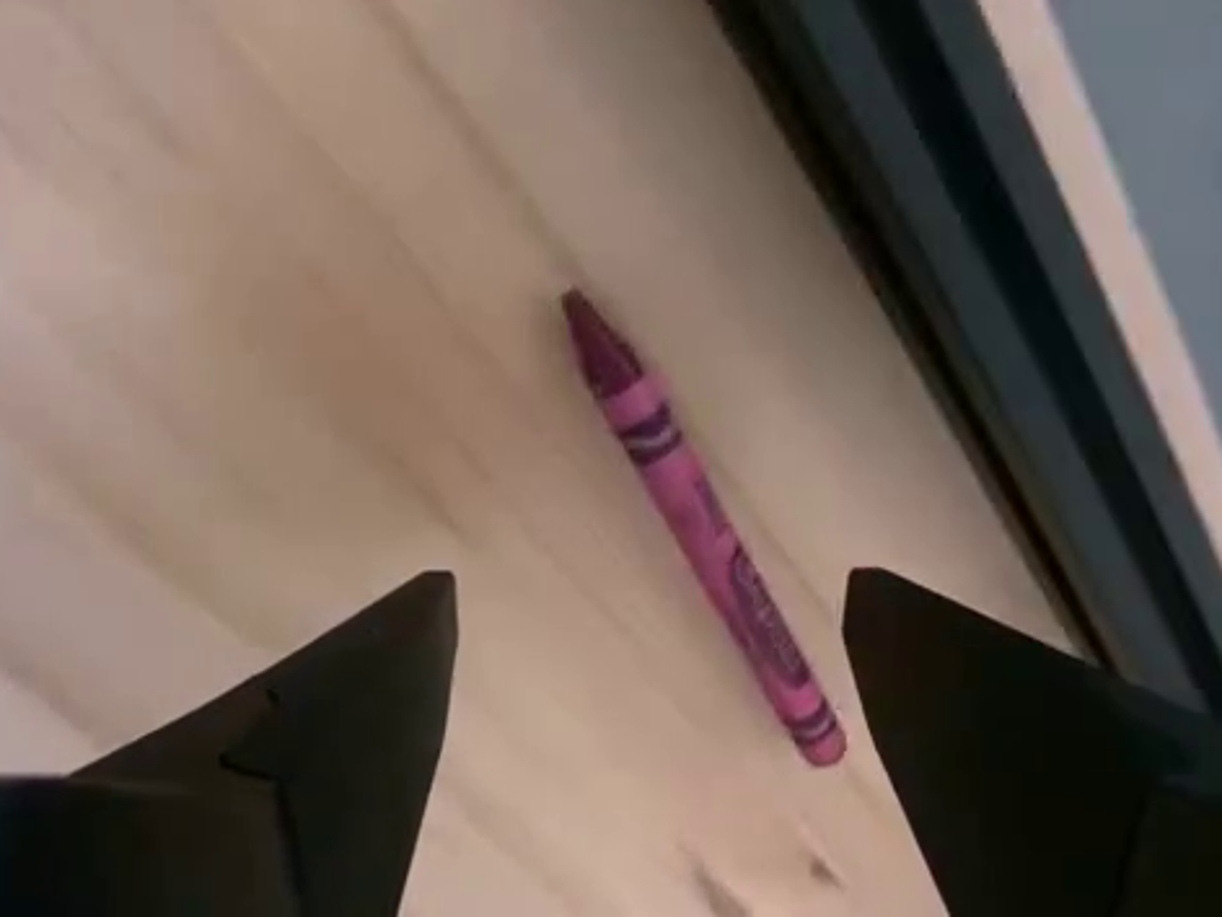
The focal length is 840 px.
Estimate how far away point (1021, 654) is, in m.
0.079
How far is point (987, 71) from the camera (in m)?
0.102
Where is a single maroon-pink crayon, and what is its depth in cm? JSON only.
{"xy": [697, 514], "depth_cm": 11.2}
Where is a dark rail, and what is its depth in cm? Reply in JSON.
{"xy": [928, 322], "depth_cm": 12.2}
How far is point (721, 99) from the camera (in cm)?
11.4
